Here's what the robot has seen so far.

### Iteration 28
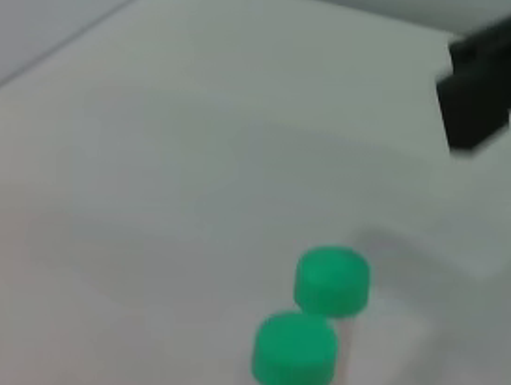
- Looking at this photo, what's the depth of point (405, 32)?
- About 79.0 cm
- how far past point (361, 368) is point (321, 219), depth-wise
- About 9.4 cm
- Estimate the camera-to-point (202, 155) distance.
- About 60.1 cm
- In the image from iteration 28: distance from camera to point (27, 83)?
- About 64.6 cm
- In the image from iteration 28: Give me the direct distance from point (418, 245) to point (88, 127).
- About 18.7 cm

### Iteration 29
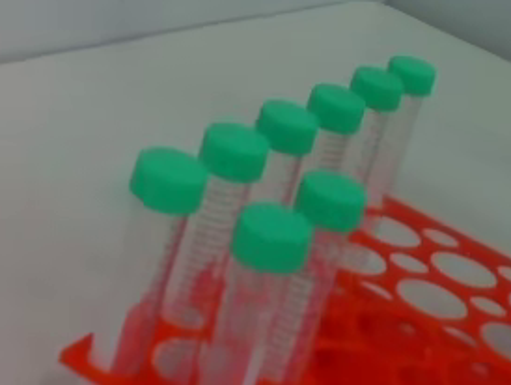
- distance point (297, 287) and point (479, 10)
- About 70.1 cm
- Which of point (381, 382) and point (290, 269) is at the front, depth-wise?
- Point (290, 269)
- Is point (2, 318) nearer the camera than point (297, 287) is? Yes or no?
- No
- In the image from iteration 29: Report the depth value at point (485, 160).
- About 74.2 cm
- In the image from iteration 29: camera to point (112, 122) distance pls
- About 62.7 cm
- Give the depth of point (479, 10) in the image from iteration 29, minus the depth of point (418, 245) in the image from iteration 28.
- 44.7 cm
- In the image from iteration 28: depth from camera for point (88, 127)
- About 61.1 cm
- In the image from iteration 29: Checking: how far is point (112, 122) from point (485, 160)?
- About 25.6 cm
